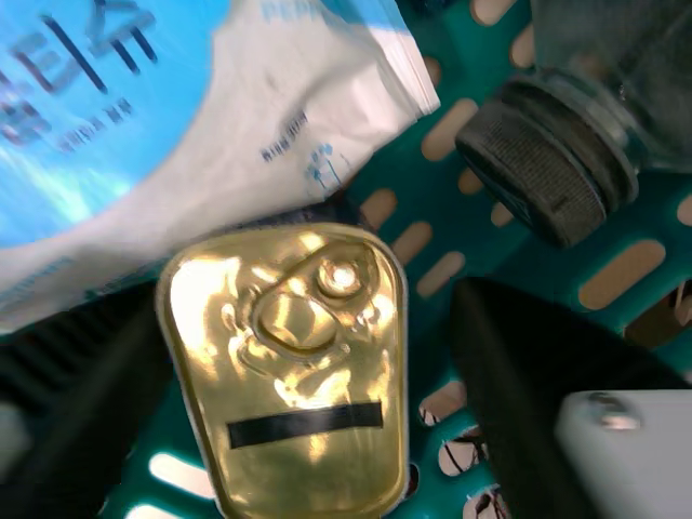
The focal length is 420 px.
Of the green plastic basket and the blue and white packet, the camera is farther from the green plastic basket.
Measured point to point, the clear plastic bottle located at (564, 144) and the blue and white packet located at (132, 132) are 8.6cm apart.
